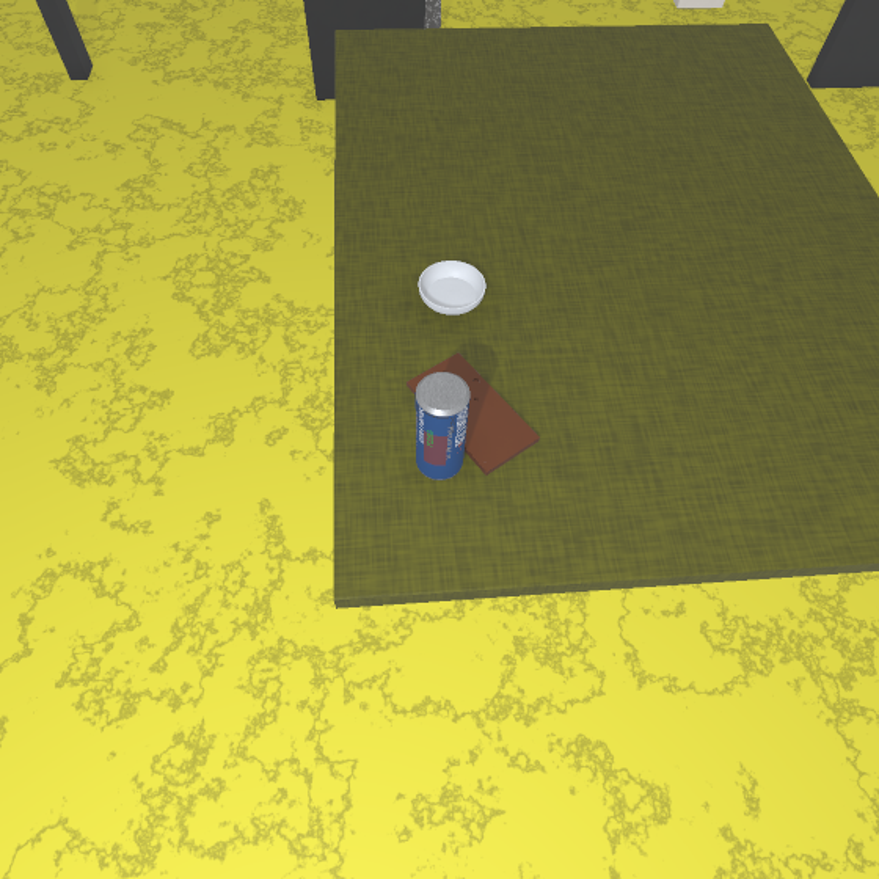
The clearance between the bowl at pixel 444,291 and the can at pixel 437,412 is 7.1 inches.
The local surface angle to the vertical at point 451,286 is 90°.
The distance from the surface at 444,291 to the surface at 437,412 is 12.1 inches.
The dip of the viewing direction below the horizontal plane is 58°.
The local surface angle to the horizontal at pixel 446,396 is 0°.
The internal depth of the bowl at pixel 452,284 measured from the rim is 0.8 inches.
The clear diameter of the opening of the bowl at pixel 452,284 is 3.3 inches.
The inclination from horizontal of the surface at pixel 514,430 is 0°.
